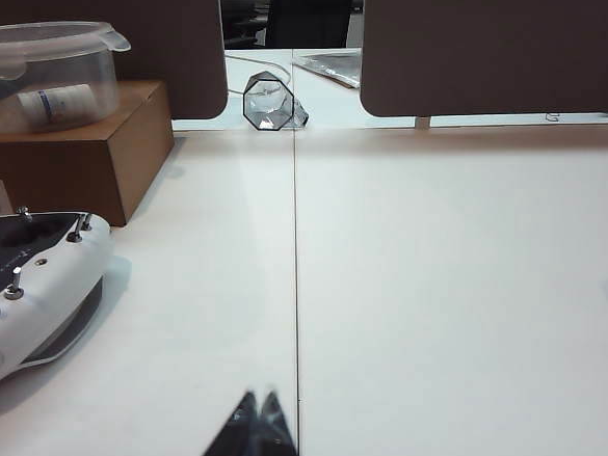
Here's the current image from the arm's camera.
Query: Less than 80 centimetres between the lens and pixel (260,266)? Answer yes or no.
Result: yes
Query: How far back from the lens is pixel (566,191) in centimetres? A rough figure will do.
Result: 55 centimetres
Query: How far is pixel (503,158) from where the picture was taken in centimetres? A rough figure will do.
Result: 64 centimetres
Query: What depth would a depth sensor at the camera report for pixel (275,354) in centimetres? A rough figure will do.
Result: 33 centimetres
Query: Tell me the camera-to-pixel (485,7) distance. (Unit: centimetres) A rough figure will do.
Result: 63 centimetres
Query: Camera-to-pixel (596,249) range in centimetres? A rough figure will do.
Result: 44 centimetres
